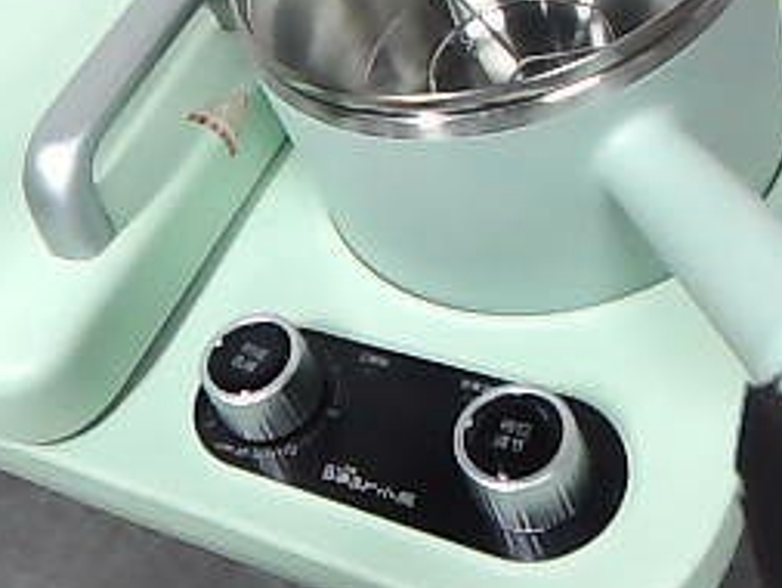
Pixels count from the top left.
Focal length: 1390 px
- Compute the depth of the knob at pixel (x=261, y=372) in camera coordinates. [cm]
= 40.9
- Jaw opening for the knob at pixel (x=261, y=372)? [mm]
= 34
